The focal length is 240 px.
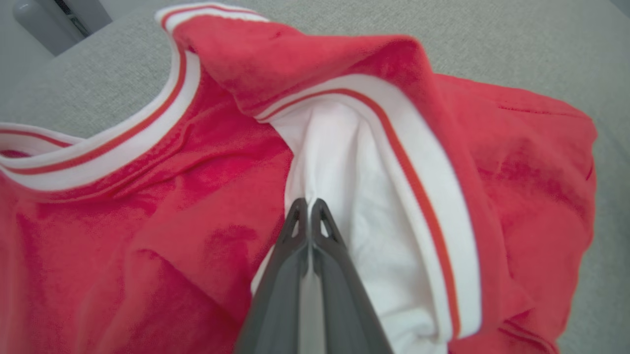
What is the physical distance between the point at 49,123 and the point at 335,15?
0.204 metres

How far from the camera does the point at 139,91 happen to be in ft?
0.459

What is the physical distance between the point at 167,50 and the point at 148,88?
0.034 m

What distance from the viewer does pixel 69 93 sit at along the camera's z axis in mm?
136

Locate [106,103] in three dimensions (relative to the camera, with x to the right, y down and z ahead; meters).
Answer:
(-0.122, -0.050, 0.136)

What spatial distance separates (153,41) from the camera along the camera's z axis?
157 mm

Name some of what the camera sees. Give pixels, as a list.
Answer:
- white sleeve (354, 162)
- striped collar (98, 152)

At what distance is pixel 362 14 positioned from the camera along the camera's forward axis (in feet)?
0.635

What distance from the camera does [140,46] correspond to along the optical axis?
154 millimetres

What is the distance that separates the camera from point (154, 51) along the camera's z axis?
0.502ft

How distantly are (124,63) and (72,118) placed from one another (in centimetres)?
4.7

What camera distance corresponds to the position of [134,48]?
0.502 feet

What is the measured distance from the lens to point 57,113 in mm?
130

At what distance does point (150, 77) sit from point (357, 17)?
160 millimetres

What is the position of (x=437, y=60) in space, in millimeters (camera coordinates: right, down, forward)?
(92, -96, 178)
